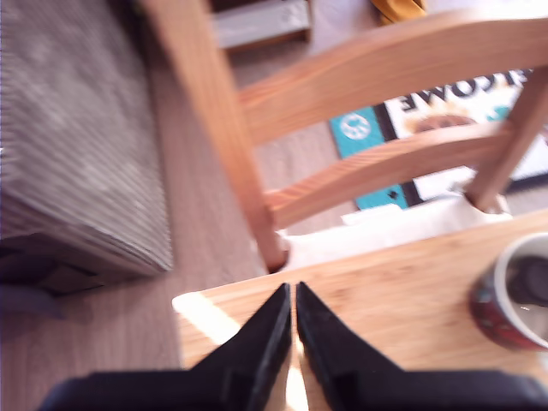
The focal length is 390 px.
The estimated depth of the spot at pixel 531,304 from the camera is 31.1 cm.
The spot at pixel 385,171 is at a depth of 43.0 cm.
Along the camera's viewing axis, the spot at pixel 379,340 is 33.8 cm out.
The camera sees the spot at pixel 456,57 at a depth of 34.1 cm.
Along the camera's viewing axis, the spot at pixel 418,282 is 35.0 cm out.
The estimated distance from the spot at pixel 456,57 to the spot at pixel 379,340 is 25.6 cm.
